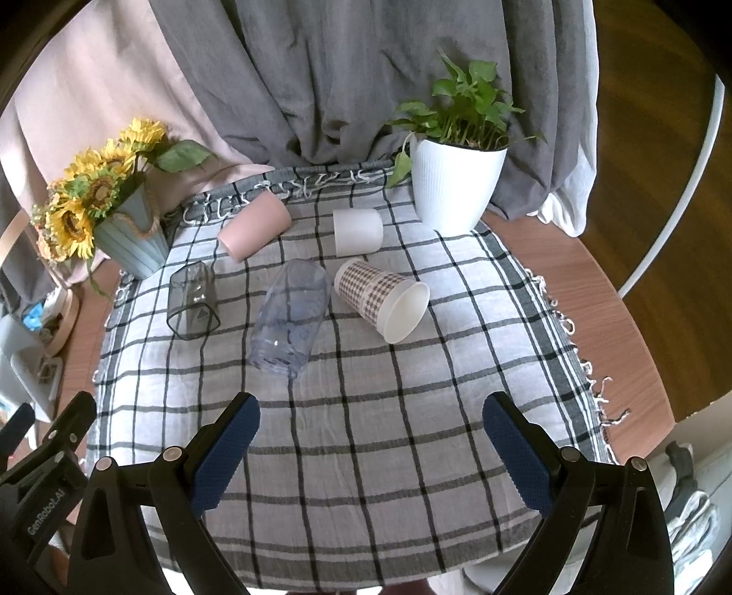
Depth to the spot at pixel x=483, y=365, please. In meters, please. 0.296 m
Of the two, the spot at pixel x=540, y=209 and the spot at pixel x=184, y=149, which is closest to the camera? the spot at pixel x=184, y=149
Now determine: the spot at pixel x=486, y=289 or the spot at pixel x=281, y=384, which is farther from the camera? the spot at pixel x=486, y=289
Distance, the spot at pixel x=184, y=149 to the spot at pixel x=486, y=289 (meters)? 0.523 m
